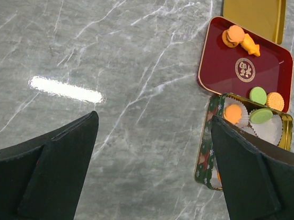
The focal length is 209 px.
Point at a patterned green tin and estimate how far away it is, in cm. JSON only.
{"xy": [205, 151], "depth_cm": 37.1}
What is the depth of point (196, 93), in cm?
41.3
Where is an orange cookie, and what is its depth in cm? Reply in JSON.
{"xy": [233, 113], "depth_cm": 41.0}
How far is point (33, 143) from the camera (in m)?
0.090
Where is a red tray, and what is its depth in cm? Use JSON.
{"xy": [226, 69], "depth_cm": 44.5}
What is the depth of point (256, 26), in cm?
49.8
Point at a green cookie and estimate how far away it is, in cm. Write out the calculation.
Pixel: (261, 116)
Opposite edges: (249, 119), (272, 111)
Size in the image = √((272 - 249)² + (119 - 111)²) = 24 px
Physical size ≈ 4.8 cm
Depth = focal length × physical size / size in the image = 209 × 4.8 / 24 = 41.8 cm
